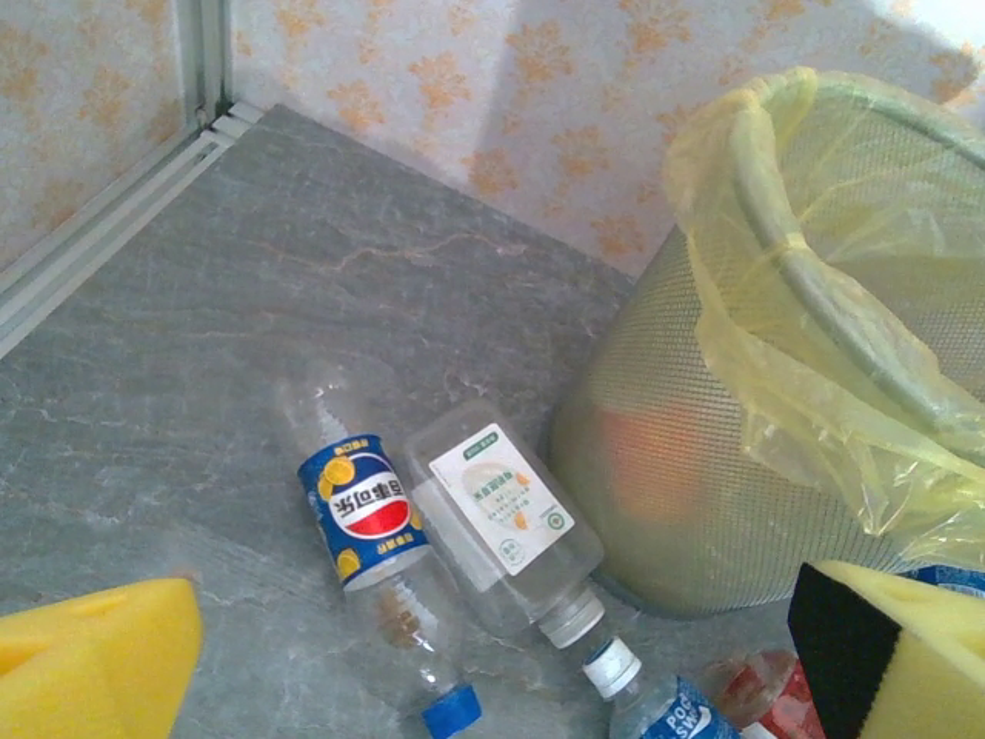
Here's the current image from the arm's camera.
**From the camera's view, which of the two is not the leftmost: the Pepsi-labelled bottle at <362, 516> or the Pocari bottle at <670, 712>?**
The Pocari bottle

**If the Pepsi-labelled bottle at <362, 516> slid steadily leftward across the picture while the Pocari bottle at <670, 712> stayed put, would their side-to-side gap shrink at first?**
No

